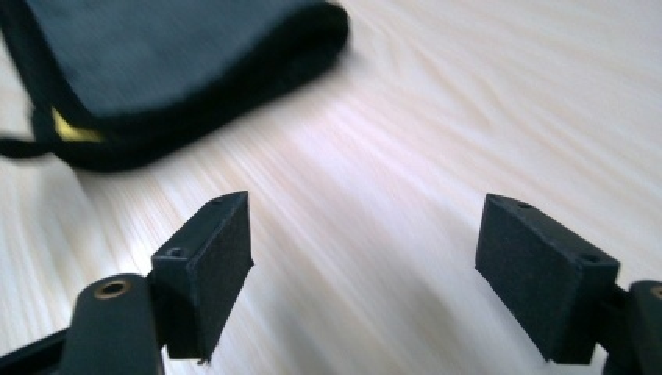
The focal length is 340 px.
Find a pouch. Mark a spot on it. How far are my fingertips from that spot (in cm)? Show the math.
Where the fingertips would meet: at (357, 207), depth ≈ 11.2 cm
Pouch: at (144, 72), depth ≈ 17.7 cm
Ahead = object depth - fingertip depth = 17.7 - 11.2 = 6.5 cm
Right of the fingertips ≈ -10.6 cm
Down from the fingertips ≈ -6.7 cm
Total distance = √(ahead² + right² + down²) = √(6.5² + (-10.6)² + (-6.7)²) = 14.1 cm
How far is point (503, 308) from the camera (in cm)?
11.8
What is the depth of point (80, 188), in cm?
14.4
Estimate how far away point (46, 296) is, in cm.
11.9
